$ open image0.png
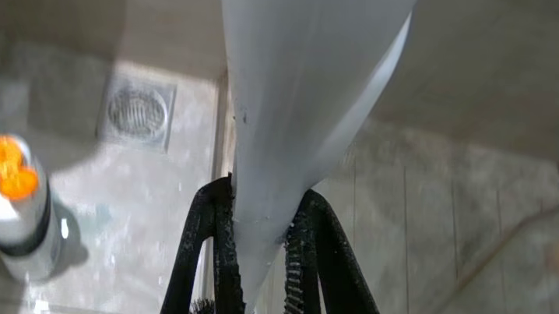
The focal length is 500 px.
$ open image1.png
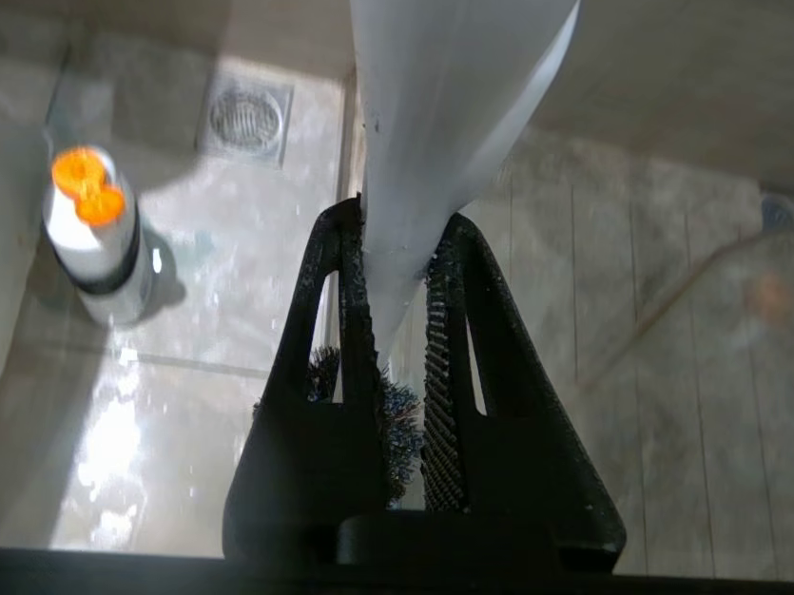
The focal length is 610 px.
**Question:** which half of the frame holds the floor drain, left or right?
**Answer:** Left.

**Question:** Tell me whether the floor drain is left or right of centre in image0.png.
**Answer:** Left.

